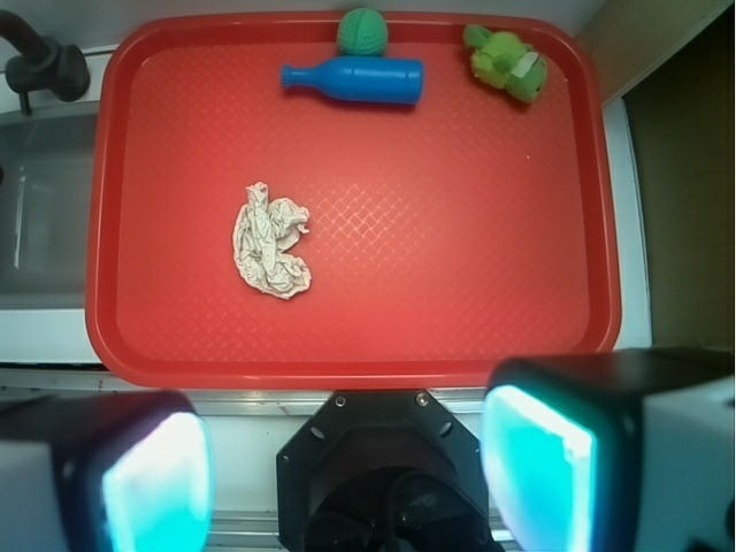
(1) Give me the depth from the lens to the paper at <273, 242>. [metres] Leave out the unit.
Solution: 0.292
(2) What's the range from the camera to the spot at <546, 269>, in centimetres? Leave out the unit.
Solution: 30.2
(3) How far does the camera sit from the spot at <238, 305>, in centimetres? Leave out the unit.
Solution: 29.5
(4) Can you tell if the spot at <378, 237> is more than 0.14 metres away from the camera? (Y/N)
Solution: Y
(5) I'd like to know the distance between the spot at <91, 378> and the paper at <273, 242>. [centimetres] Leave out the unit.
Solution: 19.0
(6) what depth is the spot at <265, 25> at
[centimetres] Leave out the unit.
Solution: 29.5
